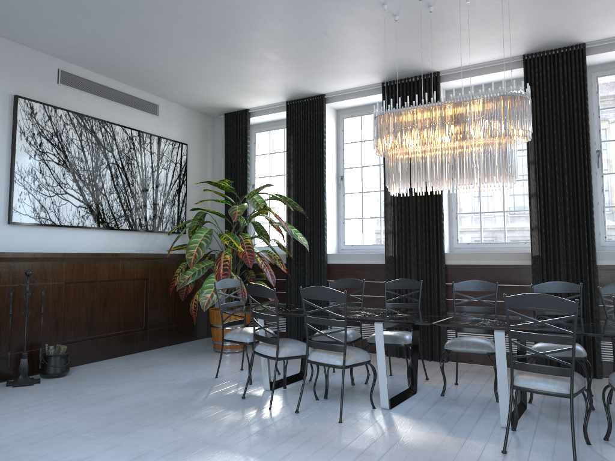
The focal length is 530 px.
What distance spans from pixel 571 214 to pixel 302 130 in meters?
3.46

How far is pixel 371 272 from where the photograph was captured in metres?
6.54

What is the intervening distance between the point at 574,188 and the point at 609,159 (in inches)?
24.2

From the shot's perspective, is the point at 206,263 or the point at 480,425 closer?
the point at 480,425

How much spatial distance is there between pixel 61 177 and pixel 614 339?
543 centimetres

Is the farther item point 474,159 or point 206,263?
point 206,263

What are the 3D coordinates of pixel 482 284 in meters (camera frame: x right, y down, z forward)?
(1.60, 0.68, 4.85)

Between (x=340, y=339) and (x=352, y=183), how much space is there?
276 centimetres

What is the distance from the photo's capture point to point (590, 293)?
17.1 ft

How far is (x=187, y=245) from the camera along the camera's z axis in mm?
6255

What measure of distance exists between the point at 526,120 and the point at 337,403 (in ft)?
8.58

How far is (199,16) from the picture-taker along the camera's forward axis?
15.6 feet

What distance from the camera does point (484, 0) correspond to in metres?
4.46

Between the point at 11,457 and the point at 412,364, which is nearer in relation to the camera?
the point at 11,457

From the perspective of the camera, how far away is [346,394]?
453 centimetres

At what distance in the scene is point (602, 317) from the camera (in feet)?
17.0

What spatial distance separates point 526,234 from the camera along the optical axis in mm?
5937

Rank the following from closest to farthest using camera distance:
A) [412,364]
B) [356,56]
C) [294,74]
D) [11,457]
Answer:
1. [11,457]
2. [412,364]
3. [356,56]
4. [294,74]

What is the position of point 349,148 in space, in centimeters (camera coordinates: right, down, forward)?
(57, -83, 725)

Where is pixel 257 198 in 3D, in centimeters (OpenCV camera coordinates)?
(-69, -14, 737)

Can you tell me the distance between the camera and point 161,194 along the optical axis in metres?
7.04

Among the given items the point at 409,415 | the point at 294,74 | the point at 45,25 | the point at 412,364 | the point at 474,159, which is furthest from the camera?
the point at 294,74

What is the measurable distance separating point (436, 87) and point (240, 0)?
2.74m
